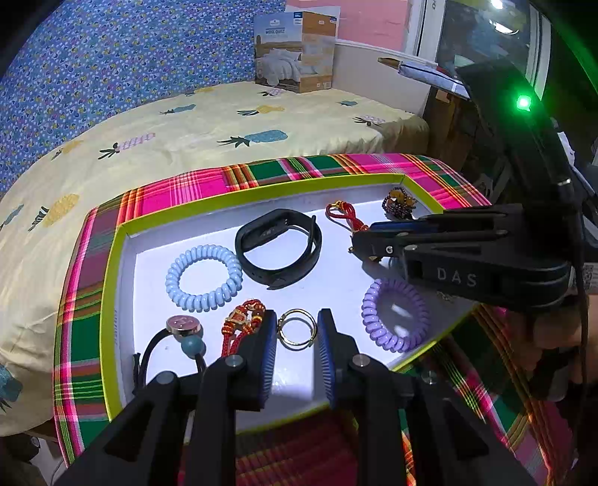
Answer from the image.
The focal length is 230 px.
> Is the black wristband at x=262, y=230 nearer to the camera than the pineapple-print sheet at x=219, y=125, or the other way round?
black wristband
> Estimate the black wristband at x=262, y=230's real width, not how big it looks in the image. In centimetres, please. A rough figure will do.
6
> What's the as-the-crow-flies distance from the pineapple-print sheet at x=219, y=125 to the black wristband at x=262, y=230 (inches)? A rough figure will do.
23
